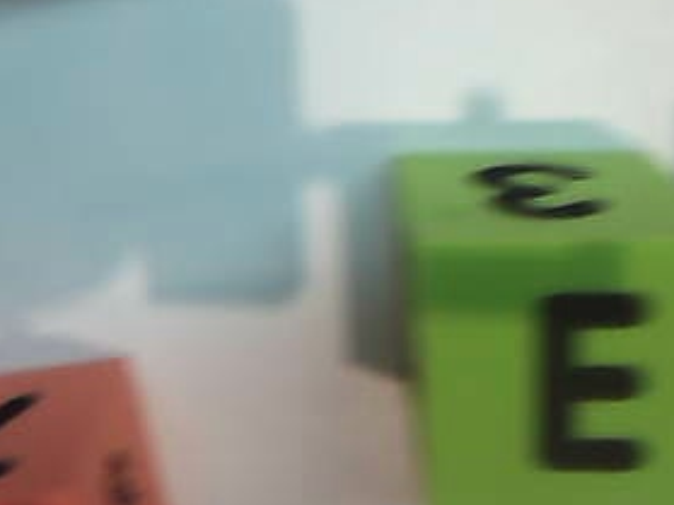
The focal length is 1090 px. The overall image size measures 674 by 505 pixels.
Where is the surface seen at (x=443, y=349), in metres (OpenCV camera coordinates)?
(0.016, 0.015, 0.172)

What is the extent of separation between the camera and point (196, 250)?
22.0 centimetres

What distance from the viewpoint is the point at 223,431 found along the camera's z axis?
234 mm

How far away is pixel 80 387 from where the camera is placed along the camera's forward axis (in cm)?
21.8

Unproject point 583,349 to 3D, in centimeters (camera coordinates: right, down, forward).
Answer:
(3.8, 1.5, 17.2)

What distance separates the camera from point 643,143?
0.21 meters

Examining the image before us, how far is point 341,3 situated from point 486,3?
0.03 m

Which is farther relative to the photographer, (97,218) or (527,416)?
(97,218)

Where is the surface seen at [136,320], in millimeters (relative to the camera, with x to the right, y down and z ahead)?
(-41, 14, 226)

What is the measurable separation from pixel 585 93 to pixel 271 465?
10.1cm

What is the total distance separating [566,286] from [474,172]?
0.04m

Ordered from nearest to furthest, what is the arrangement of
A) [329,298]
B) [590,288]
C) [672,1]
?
[590,288] < [672,1] < [329,298]

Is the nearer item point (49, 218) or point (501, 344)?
point (501, 344)

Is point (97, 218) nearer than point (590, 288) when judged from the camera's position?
No

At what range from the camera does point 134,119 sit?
0.690ft

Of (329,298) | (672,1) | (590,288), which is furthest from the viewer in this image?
(329,298)

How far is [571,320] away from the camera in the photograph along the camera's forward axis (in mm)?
170

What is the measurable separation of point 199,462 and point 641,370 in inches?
4.06

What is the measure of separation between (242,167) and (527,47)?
59 millimetres

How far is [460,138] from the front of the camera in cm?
21.2

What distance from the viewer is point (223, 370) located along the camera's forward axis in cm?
23.0

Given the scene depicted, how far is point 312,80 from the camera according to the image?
20.8cm
